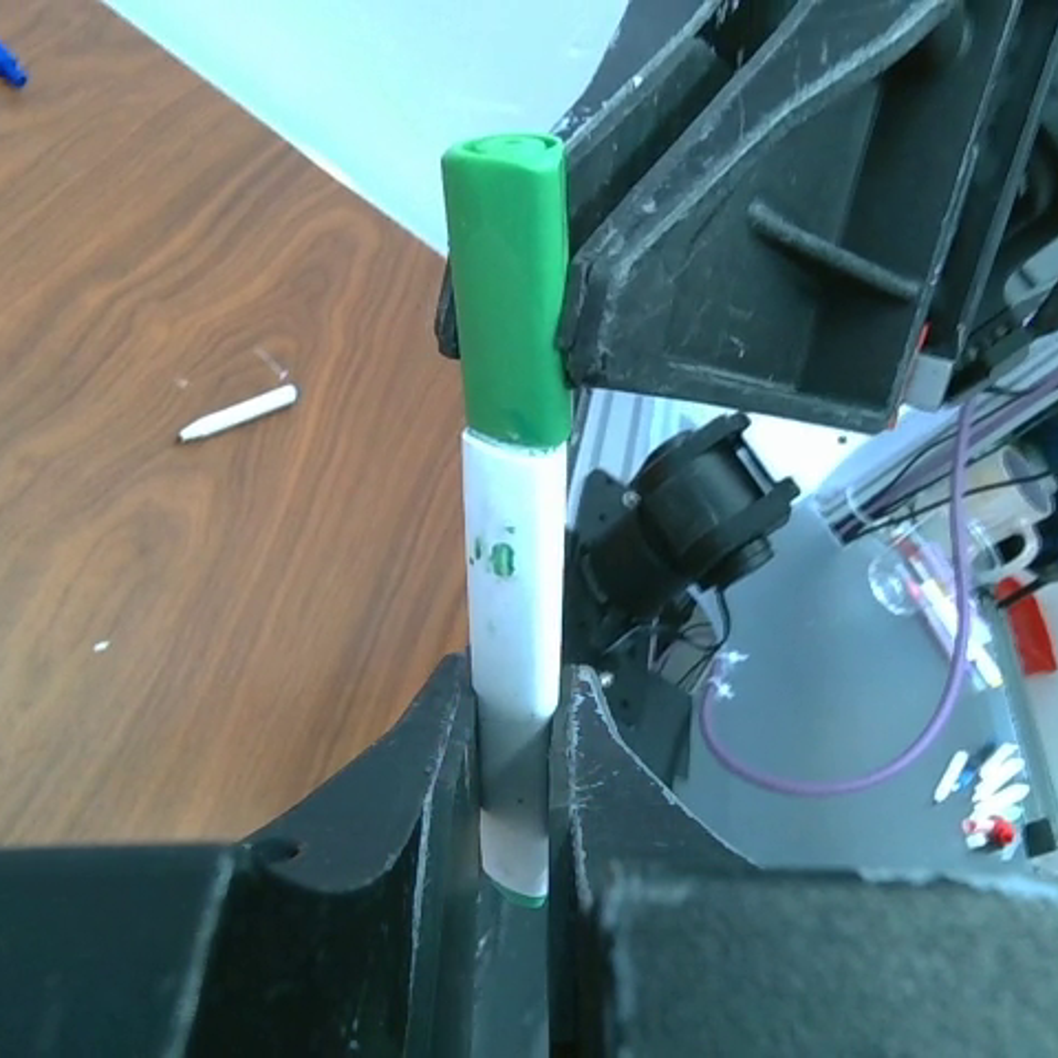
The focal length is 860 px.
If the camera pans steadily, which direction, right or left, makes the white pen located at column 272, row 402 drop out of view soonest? right
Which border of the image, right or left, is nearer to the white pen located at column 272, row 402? left
